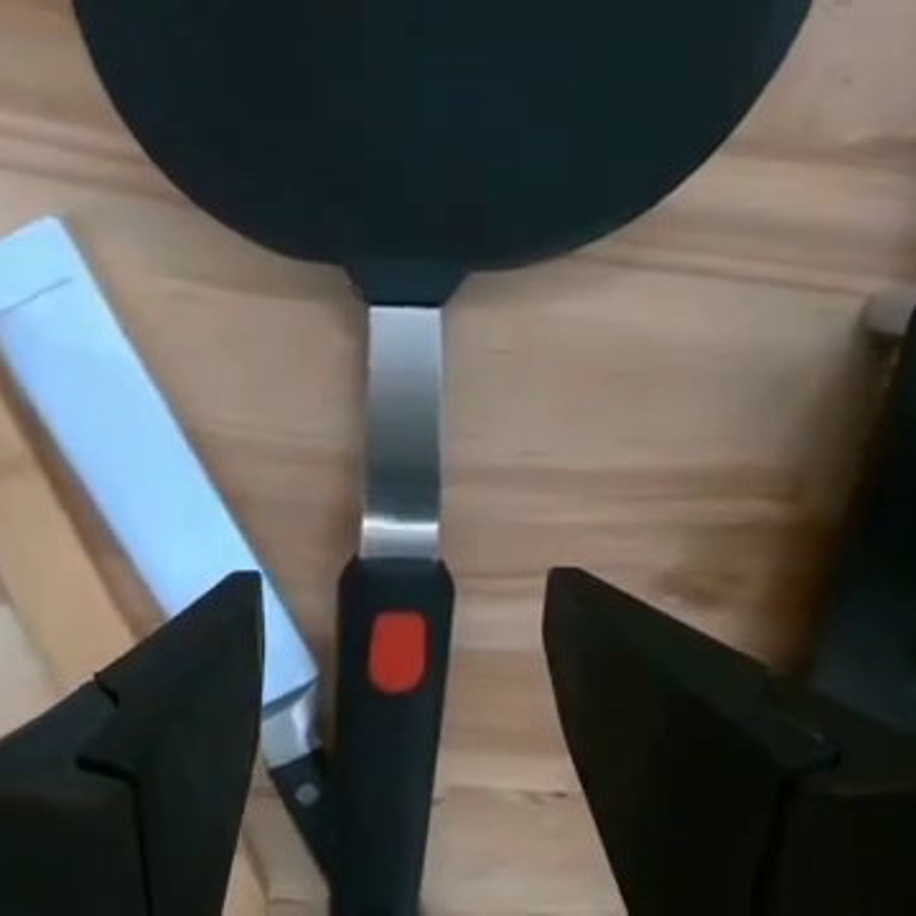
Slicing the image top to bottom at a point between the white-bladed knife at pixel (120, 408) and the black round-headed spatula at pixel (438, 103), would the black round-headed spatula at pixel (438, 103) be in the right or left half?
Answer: Right.
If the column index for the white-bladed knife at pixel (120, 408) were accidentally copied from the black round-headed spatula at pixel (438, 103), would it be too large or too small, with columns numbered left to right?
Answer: Too large.
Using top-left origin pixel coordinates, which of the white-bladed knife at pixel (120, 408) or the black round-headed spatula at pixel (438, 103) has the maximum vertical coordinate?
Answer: The white-bladed knife.
